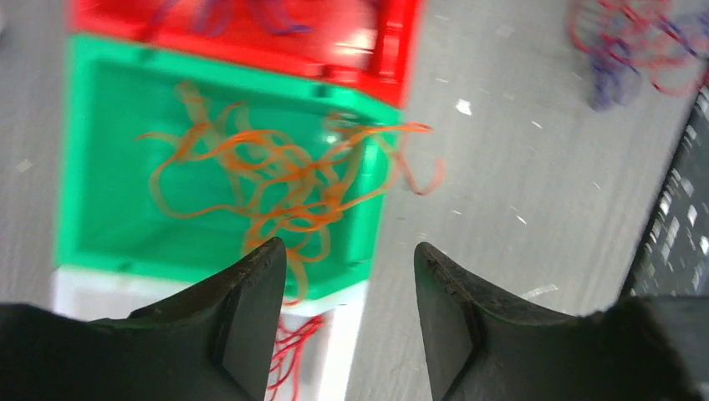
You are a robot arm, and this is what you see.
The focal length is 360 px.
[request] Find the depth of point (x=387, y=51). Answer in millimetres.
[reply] 224 mm
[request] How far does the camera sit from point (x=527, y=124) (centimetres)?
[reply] 28.9 cm
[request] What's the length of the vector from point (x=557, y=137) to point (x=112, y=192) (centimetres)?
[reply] 32.3 cm
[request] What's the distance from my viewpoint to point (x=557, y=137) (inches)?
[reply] 11.6 in
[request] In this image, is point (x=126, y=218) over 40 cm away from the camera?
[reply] no
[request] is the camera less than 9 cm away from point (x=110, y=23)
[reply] no
